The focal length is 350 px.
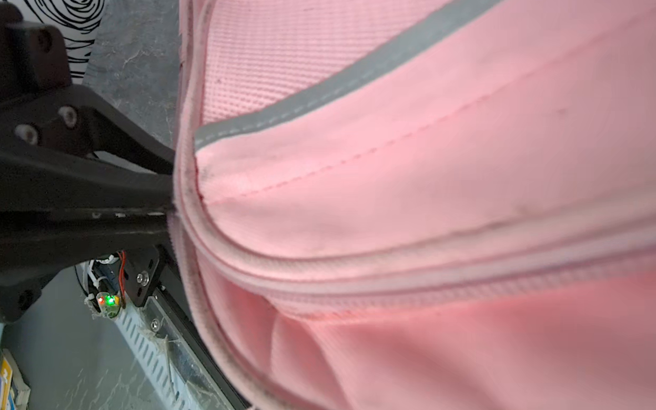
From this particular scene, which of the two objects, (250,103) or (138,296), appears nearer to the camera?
(250,103)

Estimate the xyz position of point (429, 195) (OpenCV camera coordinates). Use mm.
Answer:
(17, -1, 64)

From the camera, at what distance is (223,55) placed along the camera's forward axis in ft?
0.342

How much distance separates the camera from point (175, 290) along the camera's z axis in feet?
1.125

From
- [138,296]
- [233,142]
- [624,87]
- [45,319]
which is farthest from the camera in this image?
[45,319]

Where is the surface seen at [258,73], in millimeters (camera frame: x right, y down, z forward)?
(-19, -31, 93)

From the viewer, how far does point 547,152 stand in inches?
2.30

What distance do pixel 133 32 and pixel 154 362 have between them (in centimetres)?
39.4

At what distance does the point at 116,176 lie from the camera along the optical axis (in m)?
0.103

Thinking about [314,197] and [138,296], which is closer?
[314,197]

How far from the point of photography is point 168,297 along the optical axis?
1.151ft

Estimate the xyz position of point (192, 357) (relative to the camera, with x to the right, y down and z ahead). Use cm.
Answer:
(-13.2, 13.8, 31.5)

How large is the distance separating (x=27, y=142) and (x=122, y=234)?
4.1 centimetres

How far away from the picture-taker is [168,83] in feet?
1.312

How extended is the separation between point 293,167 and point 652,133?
5.4cm

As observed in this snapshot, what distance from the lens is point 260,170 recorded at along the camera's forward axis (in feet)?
0.256

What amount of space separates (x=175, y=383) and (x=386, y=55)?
35.9cm

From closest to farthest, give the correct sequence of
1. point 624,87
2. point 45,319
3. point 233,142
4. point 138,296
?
point 624,87 < point 233,142 < point 138,296 < point 45,319

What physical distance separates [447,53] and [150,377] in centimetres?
40.0

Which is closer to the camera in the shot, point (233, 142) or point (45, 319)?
point (233, 142)

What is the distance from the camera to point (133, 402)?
1.155ft

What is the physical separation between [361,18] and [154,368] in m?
0.381

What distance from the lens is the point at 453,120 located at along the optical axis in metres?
0.065
